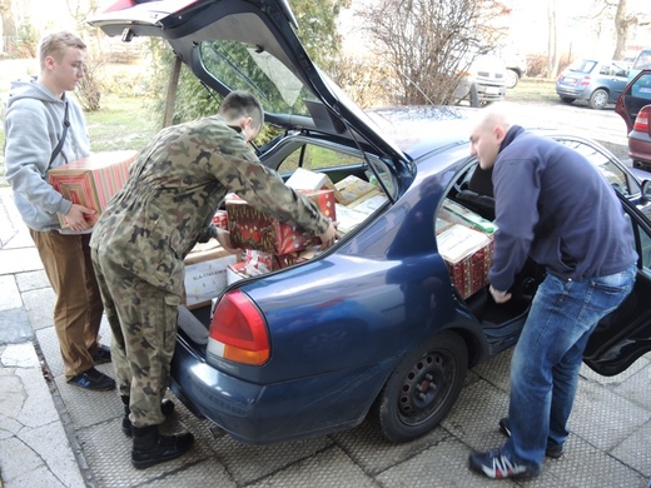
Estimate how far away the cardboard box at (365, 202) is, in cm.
299.6
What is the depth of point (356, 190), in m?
3.179
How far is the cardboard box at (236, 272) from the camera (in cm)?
300.8
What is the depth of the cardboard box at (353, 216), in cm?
283.3
